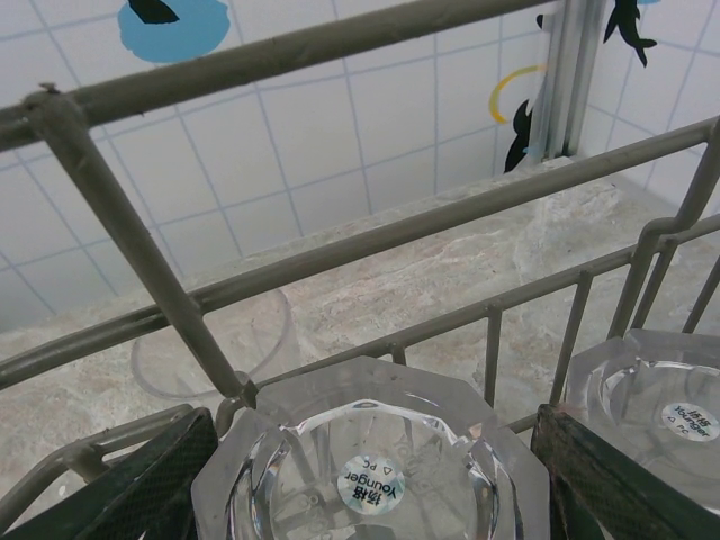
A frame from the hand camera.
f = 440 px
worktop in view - True
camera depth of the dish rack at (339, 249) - 0.08 metres
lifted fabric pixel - Lifted fabric not found
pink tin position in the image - Not visible
